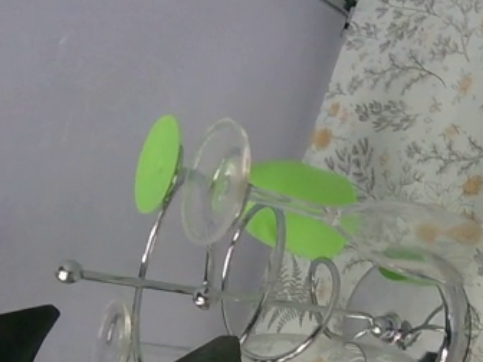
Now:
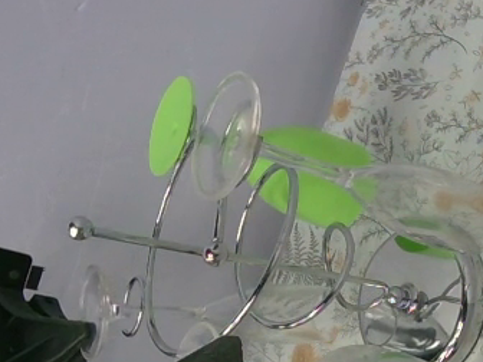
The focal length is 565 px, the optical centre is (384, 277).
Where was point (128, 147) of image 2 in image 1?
[109, 177]
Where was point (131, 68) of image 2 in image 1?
[112, 99]
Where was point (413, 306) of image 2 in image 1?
[397, 336]
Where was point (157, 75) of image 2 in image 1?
[138, 106]
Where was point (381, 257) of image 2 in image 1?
[365, 288]
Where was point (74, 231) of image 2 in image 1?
[63, 275]
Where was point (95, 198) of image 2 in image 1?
[76, 229]
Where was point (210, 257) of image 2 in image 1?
[201, 301]
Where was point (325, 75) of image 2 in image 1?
[306, 104]
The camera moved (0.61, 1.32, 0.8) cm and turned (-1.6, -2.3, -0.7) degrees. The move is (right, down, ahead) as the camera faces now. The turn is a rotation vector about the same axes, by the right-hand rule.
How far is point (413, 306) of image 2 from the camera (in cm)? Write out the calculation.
Match in image 1: (397, 336)
Lens distortion: small
Corrected for the turn = (397, 336) rotated by (1.6, 2.3, 0.7) degrees = (419, 320)
Parallax in y = 320 − 306 = 14 px
Pixels from centre = 320 − 277 = 43 px
Depth = (focal length × move down − pixels from centre × move ahead) ÷ parallax = (565 × 1.32 − 43 × 0.8) ÷ 14 = (745.8 − 34.4) ÷ 14 = 711.4 ÷ 14 = 50.8 cm
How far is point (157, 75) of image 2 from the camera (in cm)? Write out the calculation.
Match in image 1: (138, 106)
Lens distortion: small
Corrected for the turn = (138, 106) rotated by (1.6, 2.3, 0.7) degrees = (165, 89)
Parallax in y = 89 − 75 = 14 px
Pixels from centre = 89 − 277 = -188 px
Depth = (focal length × move down − pixels from centre × move ahead) ÷ parallax = (565 × 1.32 − (-188) × 0.8) ÷ 14 = (745.8 − (-150.4)) ÷ 14 = 896.2 ÷ 14 = 64.0 cm
